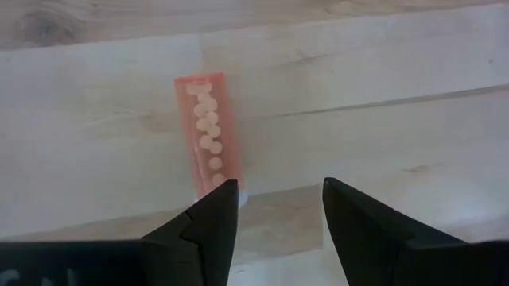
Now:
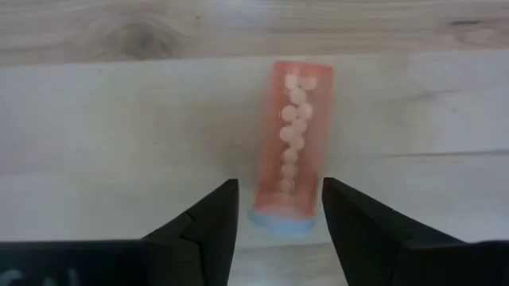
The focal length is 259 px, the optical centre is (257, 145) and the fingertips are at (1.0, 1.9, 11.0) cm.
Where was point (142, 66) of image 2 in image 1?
[50, 52]
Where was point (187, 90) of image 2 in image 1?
[97, 72]
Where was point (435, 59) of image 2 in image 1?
[310, 28]
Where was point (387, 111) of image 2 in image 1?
[278, 77]
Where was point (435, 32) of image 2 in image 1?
[306, 6]
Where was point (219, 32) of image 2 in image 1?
[117, 18]
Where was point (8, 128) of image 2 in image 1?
out of view
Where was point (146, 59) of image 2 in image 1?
[53, 46]
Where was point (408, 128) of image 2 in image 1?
[298, 89]
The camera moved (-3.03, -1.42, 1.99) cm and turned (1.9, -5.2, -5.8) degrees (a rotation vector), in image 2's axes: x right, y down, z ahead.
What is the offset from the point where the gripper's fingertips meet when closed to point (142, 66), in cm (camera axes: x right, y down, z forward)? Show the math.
Match in image 1: (50, 52)
Lens distortion: small
Corrected for the turn = (50, 52) rotated by (-1.9, 5.2, 5.8) degrees = (97, 49)
Parallax in x = 97 − 142 = -45 px
Pixels from centre = 97 − 257 = -160 px
Depth = (focal length × move right − pixels from centre × move ahead) ÷ parallax = (259 × (-3.03) − (-160) × 1.99) ÷ (-45) = (-784.77 − (-318.4)) ÷ (-45) = -466.37 ÷ (-45) = 10.4 cm
Right of the camera = (x − centre x) × depth ÷ focal length = (142 − 257) × 10.4 ÷ 259 = -4.6 cm
Down from the camera = (y − centre y) × depth ÷ focal length = (66 − 145) × 10.4 ÷ 259 = -3.2 cm
Offset = (right, down, depth) − fingertips = (-4.6, -3.2, 10.4) − (1.0, 1.9, 11.0) = (-5.6, -5.1, -0.6) cm
Between the fingers? no
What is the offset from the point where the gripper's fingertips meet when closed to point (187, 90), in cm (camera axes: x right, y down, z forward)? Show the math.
Match in image 1: (97, 72)
Lens distortion: small
Corrected for the turn = (97, 72) rotated by (-1.9, 5.2, 5.8) degrees = (136, 71)
Parallax in x = 136 − 187 = -51 px
Pixels from centre = 136 − 257 = -121 px
Depth = (focal length × move right − pixels from centre × move ahead) ÷ parallax = (259 × (-3.03) − (-121) × 1.99) ÷ (-51) = (-784.77 − (-240.79)) ÷ (-51) = -543.98 ÷ (-51) = 10.7 cm
Right of the camera = (x − centre x) × depth ÷ focal length = (187 − 257) × 10.7 ÷ 259 = -2.9 cm
Down from the camera = (y − centre y) × depth ÷ focal length = (90 − 145) × 10.7 ÷ 259 = -2.3 cm
Offset = (right, down, depth) − fingertips = (-2.9, -2.3, 10.7) − (1.0, 1.9, 11.0) = (-3.9, -4.2, -0.3) cm
Between the fingers? no
